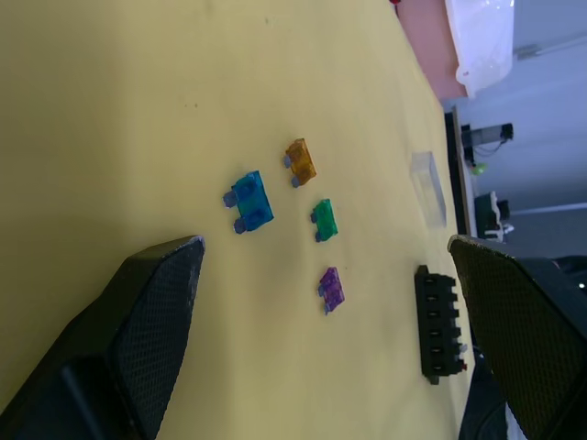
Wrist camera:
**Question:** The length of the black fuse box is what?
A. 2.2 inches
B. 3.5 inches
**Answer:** B

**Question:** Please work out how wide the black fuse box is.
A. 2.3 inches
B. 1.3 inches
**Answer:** B

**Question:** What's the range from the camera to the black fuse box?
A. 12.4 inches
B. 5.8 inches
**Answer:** A

